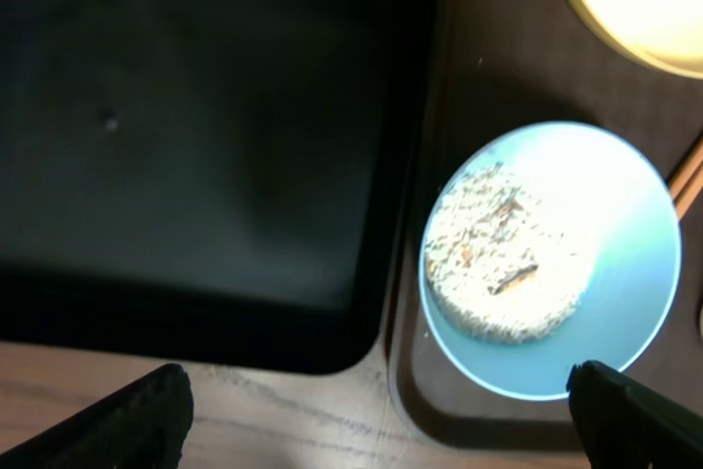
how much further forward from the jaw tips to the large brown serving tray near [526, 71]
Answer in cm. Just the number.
16.1
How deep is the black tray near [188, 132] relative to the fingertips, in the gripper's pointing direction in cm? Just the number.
12.7
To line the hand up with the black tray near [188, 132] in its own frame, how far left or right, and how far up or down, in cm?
left: 8.9, then up: 2.9
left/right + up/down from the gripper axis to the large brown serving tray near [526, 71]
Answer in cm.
right: 7.7, then up: 5.3
